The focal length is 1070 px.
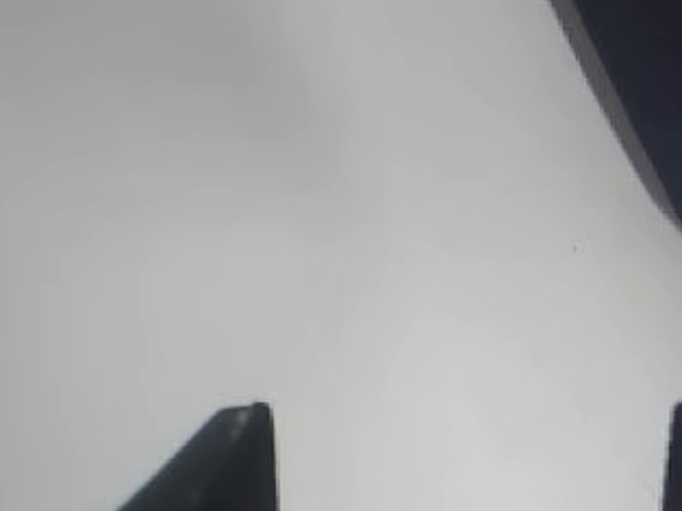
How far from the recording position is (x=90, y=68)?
38.1cm

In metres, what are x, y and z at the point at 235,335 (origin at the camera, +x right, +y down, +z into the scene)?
(-0.038, 0.029, 0.393)

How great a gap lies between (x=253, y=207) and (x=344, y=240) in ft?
0.113

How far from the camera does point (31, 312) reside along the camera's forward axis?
15.56 inches

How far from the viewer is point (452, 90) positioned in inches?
14.83

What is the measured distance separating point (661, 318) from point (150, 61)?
8.07 inches

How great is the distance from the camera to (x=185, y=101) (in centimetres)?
38.0

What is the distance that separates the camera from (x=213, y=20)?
0.374 m

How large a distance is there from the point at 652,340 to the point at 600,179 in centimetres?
6.3

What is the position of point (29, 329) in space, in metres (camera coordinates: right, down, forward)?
(-0.110, 0.026, 0.396)

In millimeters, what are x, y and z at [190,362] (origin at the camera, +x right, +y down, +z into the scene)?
(-54, 38, 395)

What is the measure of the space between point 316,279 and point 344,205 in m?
0.029

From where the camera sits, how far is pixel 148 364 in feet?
1.301

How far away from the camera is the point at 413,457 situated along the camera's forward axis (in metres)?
0.395

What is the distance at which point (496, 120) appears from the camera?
1.240ft

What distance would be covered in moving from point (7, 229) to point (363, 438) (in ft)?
0.482

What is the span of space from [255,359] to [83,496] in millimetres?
79

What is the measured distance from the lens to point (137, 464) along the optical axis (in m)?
0.402
